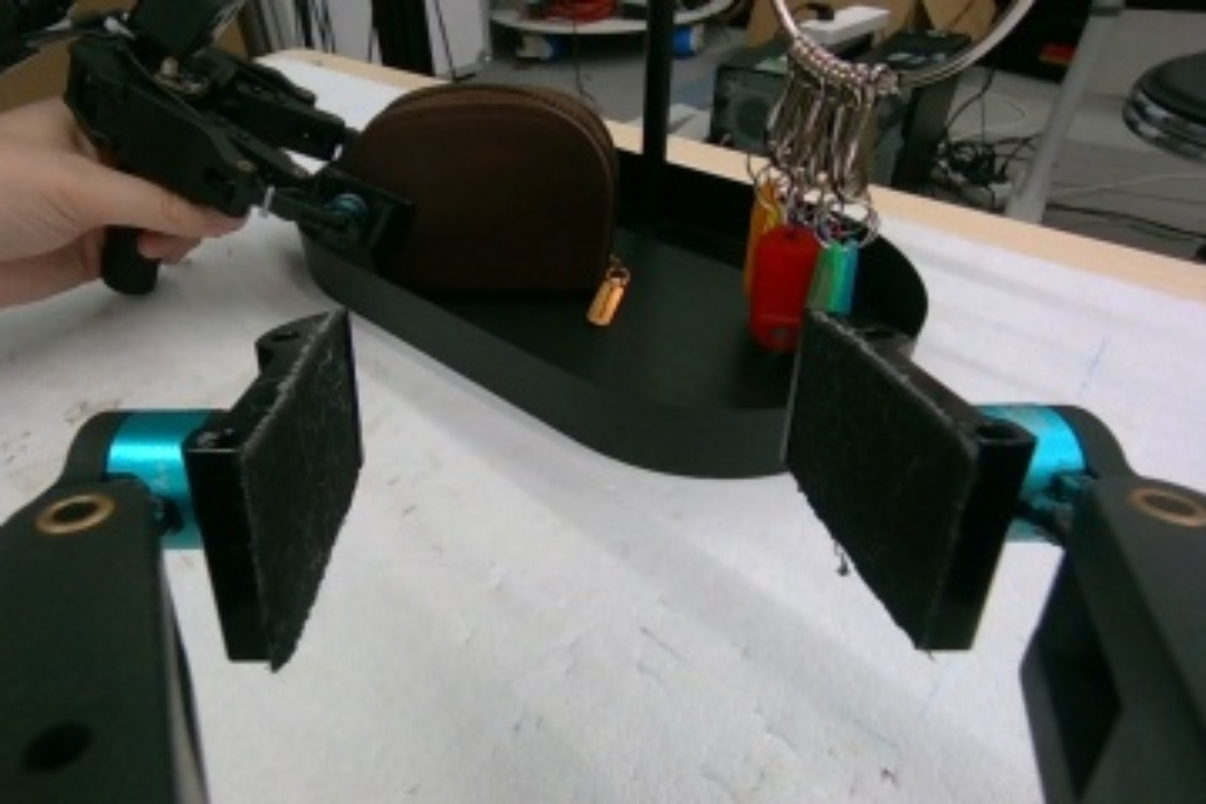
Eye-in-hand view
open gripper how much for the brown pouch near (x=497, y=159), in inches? ~3.6 in
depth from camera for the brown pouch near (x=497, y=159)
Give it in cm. ~28.5 cm
